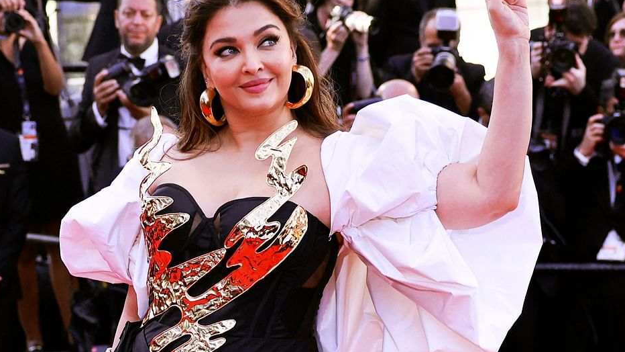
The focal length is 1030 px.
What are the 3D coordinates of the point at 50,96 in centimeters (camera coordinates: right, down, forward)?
(-133, -40, 524)

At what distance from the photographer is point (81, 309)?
4.55 meters

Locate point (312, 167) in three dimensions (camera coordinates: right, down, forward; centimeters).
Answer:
(0, -2, 233)

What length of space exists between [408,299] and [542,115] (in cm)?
255

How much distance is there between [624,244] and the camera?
457cm

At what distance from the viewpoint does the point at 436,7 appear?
17.8 ft

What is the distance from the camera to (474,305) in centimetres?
218

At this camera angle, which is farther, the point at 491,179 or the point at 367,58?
the point at 367,58

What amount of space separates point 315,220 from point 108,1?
355 centimetres

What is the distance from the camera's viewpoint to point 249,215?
226cm

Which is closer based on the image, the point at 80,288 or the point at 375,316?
the point at 375,316

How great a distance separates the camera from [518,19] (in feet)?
6.61

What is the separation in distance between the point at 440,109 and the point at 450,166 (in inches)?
6.1

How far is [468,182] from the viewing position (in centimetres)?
212

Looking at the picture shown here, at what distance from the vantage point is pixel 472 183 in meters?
2.11

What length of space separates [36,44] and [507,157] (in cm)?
357

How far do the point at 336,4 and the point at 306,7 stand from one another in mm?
329

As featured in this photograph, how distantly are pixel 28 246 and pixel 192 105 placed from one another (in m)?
2.82

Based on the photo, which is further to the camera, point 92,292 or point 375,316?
point 92,292

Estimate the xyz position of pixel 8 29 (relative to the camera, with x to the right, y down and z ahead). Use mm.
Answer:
(-1459, -700, 4937)

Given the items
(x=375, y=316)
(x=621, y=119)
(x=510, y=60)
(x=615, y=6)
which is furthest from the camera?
(x=615, y=6)

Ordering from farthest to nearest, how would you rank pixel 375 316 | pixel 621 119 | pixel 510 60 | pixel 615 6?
pixel 615 6, pixel 621 119, pixel 375 316, pixel 510 60

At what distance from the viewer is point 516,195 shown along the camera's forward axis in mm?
2036
